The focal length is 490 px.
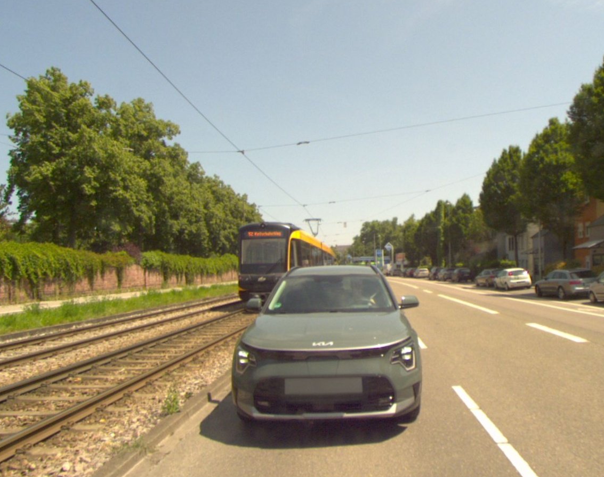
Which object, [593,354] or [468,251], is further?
[468,251]

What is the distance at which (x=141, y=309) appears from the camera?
1973cm

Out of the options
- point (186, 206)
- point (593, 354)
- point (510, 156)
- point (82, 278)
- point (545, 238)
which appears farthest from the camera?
point (186, 206)

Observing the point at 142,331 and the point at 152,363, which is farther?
the point at 142,331

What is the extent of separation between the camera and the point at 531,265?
4716cm

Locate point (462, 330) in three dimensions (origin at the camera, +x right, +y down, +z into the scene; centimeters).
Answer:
(411, 232, 1167)

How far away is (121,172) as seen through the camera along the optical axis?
34.8 meters

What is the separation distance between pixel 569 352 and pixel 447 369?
2615 mm

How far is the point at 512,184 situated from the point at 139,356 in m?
40.8

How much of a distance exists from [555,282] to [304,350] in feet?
75.2

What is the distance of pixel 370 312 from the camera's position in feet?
20.7

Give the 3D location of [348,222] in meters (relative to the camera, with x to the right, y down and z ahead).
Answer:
(4.81, -1.39, 45.80)

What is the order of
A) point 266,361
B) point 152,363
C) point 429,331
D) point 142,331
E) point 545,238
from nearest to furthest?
point 266,361 → point 152,363 → point 429,331 → point 142,331 → point 545,238

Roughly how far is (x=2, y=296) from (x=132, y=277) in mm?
12830

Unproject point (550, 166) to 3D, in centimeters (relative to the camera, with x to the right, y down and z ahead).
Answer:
(1796, -514, 3325)

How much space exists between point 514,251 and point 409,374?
177ft

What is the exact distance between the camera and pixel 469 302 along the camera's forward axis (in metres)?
19.6

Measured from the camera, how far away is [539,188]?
111 feet

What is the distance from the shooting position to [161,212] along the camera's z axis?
156ft

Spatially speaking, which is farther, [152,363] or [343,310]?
[152,363]

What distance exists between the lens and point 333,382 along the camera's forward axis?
13.1 ft

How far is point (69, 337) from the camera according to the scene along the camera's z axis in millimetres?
13206

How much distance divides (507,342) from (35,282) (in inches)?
851
